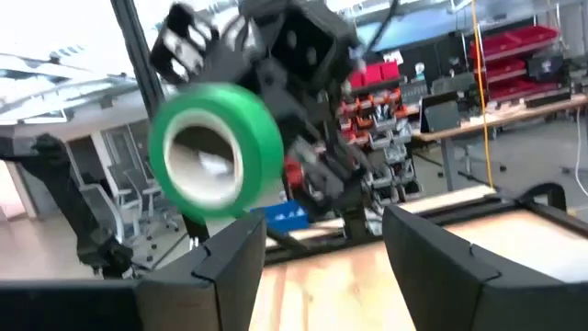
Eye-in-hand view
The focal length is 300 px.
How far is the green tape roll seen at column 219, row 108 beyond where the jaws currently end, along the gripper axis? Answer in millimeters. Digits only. 36
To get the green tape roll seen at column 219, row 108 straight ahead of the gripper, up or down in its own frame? up
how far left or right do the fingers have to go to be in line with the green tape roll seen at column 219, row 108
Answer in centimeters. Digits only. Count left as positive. 4.4
